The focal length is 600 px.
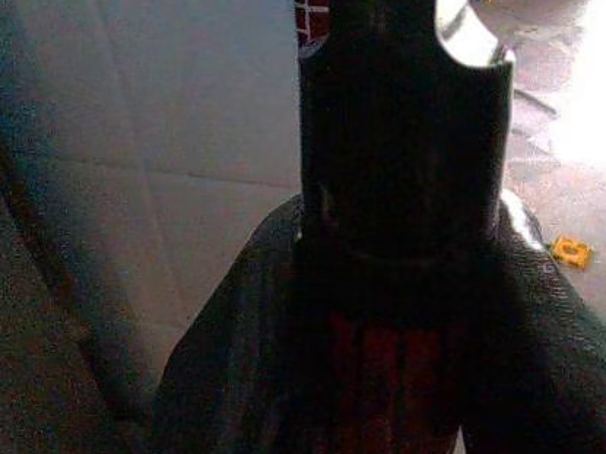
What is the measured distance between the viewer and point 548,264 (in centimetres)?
7.0

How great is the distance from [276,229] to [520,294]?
1.27 inches

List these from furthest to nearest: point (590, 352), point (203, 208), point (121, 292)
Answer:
point (121, 292) > point (203, 208) > point (590, 352)

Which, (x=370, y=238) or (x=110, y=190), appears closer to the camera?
(x=370, y=238)

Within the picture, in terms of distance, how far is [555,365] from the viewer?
0.192 ft

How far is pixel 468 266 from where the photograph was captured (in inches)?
2.67

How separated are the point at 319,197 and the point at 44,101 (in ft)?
1.996

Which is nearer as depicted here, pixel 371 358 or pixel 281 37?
pixel 371 358

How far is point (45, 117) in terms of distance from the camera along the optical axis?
620 millimetres

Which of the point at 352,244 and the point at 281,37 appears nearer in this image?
the point at 352,244

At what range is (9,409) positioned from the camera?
60.4 cm

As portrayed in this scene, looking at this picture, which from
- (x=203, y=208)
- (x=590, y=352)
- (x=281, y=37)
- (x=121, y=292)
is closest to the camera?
(x=590, y=352)

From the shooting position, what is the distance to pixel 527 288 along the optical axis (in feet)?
0.217

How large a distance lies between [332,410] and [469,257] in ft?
0.088

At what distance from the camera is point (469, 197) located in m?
0.064

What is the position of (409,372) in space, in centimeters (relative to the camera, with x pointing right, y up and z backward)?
(1.3, -1.8, -7.4)

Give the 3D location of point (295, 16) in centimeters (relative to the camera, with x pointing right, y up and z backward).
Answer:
(-0.6, 15.9, -44.3)

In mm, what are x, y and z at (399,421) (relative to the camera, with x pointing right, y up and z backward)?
(13, -25, -78)

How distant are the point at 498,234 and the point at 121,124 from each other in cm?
56.0

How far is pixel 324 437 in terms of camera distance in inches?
3.21

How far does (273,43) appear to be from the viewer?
464 millimetres

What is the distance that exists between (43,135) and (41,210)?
0.113 meters

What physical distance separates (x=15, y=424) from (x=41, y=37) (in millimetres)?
374
